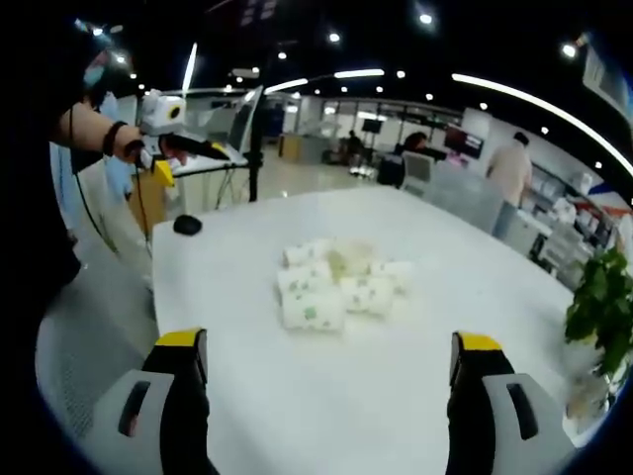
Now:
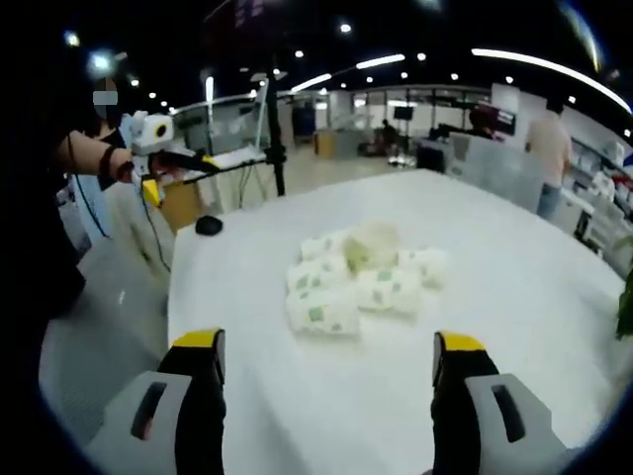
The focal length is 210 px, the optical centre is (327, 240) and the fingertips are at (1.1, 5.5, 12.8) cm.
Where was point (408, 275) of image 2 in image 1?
[381, 283]
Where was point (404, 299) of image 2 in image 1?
[377, 303]
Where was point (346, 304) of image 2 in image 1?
[335, 305]
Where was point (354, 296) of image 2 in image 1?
[340, 299]
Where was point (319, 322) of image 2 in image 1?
[312, 319]
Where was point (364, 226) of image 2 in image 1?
[344, 240]
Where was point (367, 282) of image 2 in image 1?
[348, 288]
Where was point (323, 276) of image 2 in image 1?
[311, 281]
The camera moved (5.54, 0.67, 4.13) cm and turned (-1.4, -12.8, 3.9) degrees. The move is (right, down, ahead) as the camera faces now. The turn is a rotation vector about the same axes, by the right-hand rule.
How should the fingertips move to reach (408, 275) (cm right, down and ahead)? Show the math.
Same point in image 1: (381, 283)
Lens distortion: too large to triangulate
Depth by eye: about 24.9 cm
Right of the camera: about 10.3 cm
Down from the camera: about 4.4 cm
Offset = (right, down, depth) - fingertips = (10.3, 4.4, 24.9) - (1.1, 5.5, 12.8) = (9.2, -1.1, 12.1) cm
If I closed now, would that point be between the fingertips? no
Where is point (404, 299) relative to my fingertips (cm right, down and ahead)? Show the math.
Same point in image 1: (377, 303)
Lens distortion: small
With the camera's turn undone = (377, 303) rotated by (1.4, 12.8, -3.9) degrees = (434, 297)
Shift in x = 434 - 404 = 30 px
Pixels from centre = 434 - 327 = 107 px
Depth = (focal length * move right - pixels from centre * move ahead) / shift = (210 * 5.54 - 107 * 4.13) / 30 = (1163.4 - 441.91) / 30 = 721.49 / 30 = 24.0 cm
Right of the camera: about 9.4 cm
Down from the camera: about 7.2 cm
Offset = (right, down, depth) - fingertips = (9.4, 7.2, 24.0) - (1.1, 5.5, 12.8) = (8.3, 1.7, 11.2) cm
If I closed now, would that point be between the fingertips? no
